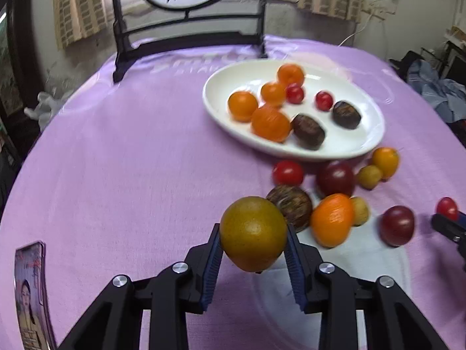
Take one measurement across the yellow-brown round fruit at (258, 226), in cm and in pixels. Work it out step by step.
Physical span ≈ 3.7 cm
Edge pixels: (228, 257), (277, 208)
Span in the image = √((277 − 228)² + (257 − 208)²) = 69 px
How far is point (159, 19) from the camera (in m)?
0.723
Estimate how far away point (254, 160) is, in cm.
21.8
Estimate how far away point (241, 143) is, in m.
0.233
